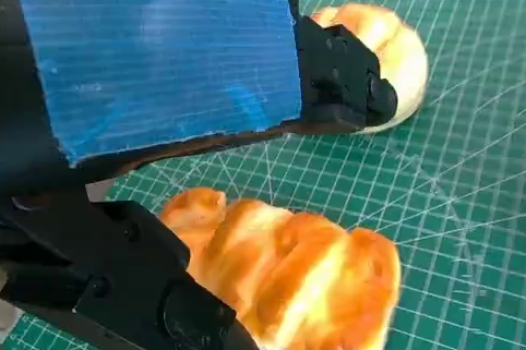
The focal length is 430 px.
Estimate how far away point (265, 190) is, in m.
0.23
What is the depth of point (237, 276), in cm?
15.9
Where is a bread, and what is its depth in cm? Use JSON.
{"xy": [377, 26], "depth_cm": 21.7}
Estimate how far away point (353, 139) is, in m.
0.24
